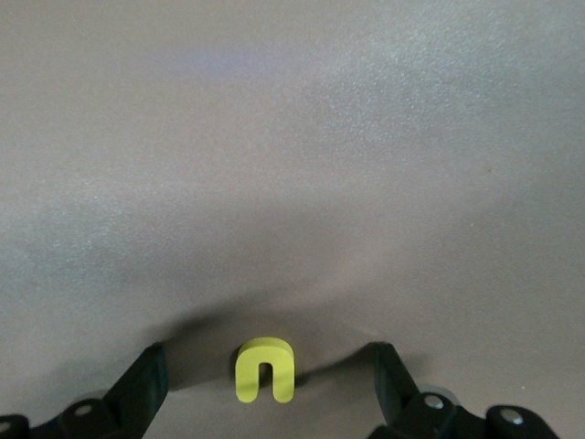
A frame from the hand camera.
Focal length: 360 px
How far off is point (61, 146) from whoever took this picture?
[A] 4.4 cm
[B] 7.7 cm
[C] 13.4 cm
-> C
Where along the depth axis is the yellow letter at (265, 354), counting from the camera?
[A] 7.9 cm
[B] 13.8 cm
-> B
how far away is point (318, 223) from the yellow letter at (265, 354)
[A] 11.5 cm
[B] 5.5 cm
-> B
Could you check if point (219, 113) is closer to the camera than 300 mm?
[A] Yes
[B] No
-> A
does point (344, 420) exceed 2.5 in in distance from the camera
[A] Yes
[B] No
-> A
